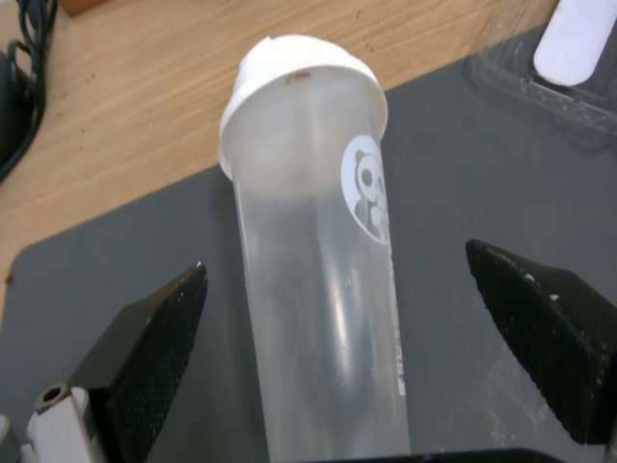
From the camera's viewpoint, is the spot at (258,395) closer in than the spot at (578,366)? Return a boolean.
false

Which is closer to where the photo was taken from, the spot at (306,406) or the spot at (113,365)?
the spot at (113,365)

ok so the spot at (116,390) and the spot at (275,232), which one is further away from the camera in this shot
the spot at (275,232)

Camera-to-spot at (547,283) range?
85 mm

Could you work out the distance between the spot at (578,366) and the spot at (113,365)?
108 mm

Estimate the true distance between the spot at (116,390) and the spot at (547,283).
110 mm

